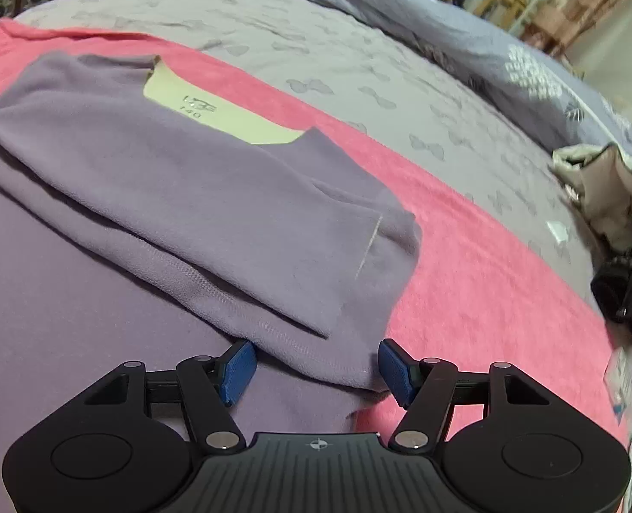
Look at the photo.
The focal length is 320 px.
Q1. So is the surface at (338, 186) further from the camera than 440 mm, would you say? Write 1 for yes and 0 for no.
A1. 0

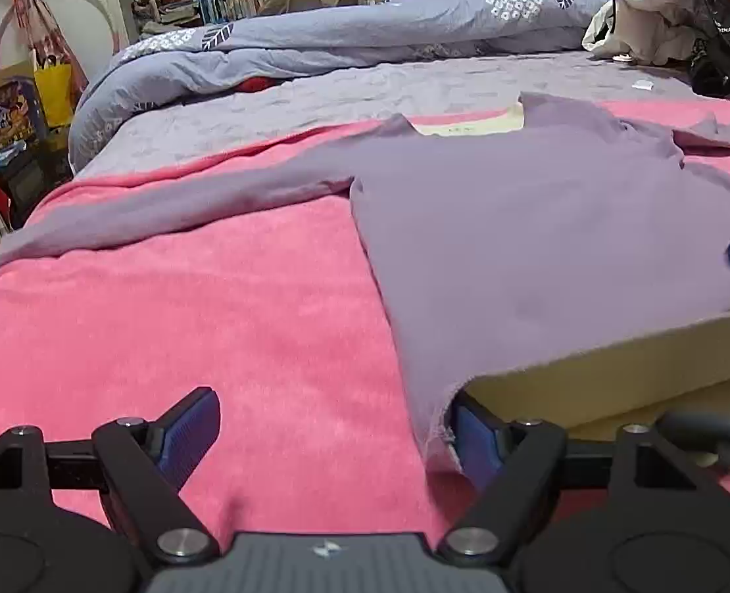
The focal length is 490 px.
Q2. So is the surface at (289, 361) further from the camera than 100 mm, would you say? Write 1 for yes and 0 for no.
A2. 1

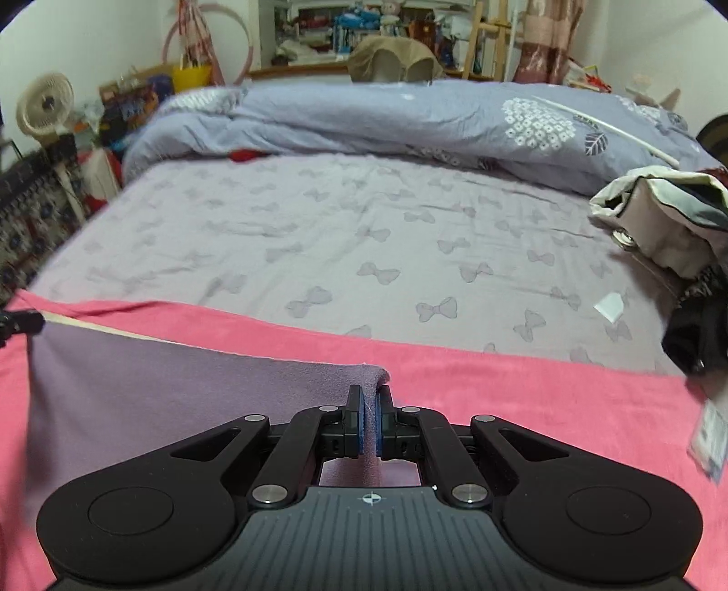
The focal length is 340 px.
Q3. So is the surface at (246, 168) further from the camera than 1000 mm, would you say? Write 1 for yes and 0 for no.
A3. 0

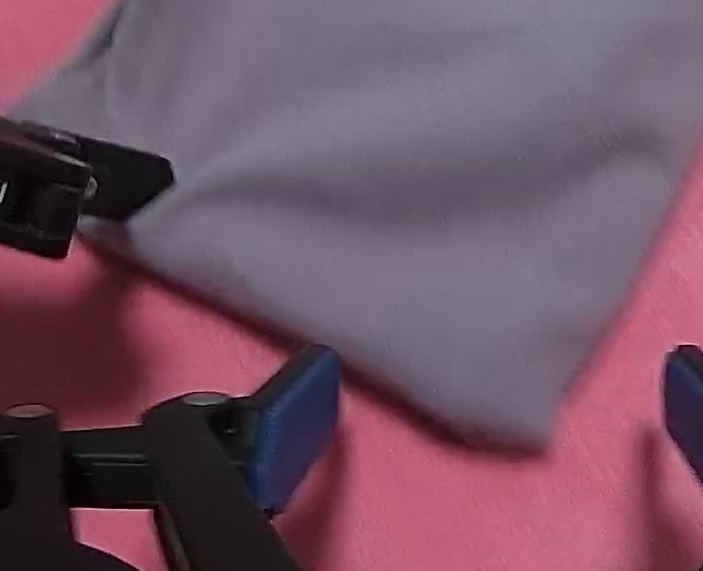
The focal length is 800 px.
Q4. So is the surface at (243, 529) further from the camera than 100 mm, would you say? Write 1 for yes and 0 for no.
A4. 0

